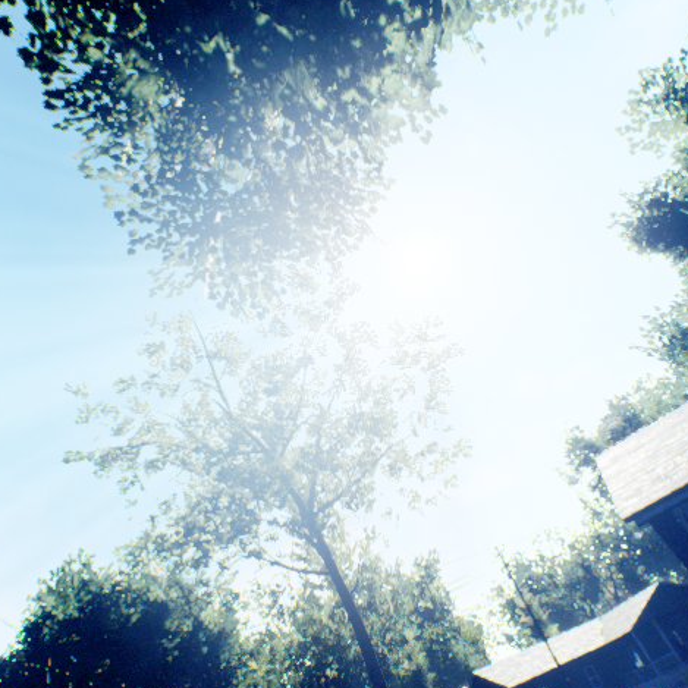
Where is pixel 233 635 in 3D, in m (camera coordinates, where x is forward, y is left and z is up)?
(60.05, 13.72, -36.38)

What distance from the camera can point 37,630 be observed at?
5472 centimetres

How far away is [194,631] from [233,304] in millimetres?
56971

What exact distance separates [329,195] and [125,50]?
31.5 ft

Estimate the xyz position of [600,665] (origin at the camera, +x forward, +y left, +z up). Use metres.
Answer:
(41.79, -22.80, -28.43)

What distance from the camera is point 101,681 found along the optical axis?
154 feet

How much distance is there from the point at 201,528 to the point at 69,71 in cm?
1887

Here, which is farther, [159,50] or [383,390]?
[383,390]

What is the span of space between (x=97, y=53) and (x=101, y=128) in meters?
3.88

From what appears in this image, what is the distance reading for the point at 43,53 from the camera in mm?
16208

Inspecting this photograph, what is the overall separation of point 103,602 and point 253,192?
171 ft

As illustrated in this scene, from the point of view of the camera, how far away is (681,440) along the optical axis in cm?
711

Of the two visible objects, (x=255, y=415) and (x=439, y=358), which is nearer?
(x=255, y=415)

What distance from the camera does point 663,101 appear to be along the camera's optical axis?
66.7 ft

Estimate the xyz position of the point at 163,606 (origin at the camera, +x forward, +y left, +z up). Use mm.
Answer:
(59621, 22310, -32399)

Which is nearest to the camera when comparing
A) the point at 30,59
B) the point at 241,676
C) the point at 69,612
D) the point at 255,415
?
the point at 30,59

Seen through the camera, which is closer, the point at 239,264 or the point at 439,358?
the point at 239,264

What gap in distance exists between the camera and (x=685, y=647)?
45.8 meters

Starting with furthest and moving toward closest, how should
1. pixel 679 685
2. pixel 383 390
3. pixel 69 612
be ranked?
pixel 69 612, pixel 679 685, pixel 383 390

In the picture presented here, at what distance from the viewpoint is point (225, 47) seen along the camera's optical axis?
40.8 feet

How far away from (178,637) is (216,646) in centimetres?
721

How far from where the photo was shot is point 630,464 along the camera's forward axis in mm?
7806

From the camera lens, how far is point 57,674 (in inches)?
1733
